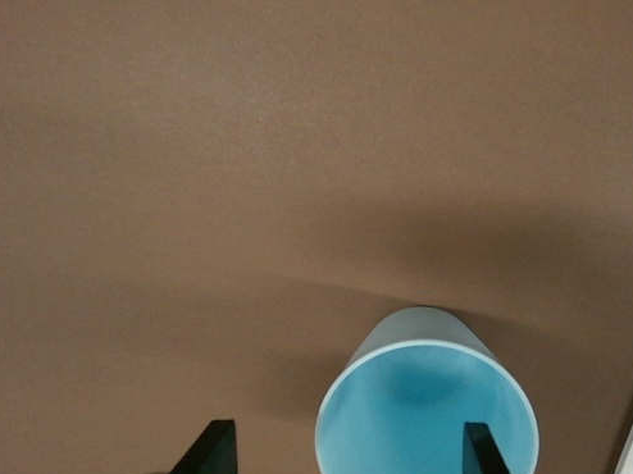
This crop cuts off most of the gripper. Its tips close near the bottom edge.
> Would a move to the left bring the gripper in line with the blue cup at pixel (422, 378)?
No.
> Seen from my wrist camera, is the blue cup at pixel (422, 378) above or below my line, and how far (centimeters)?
Up: 0.2 centimetres.
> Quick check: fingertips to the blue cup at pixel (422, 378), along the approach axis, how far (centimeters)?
Approx. 8.3 centimetres.
